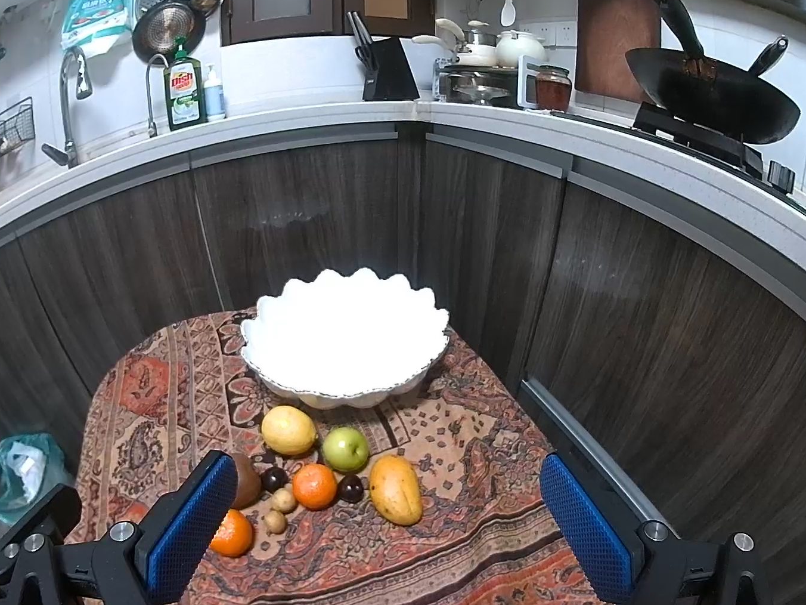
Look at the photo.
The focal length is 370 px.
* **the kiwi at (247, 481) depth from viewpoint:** 0.34 m
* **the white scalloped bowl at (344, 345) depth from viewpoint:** 0.55 m
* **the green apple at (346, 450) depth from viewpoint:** 0.37 m
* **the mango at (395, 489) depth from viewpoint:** 0.34 m
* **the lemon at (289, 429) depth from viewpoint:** 0.38 m
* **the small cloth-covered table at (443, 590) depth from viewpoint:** 0.28 m
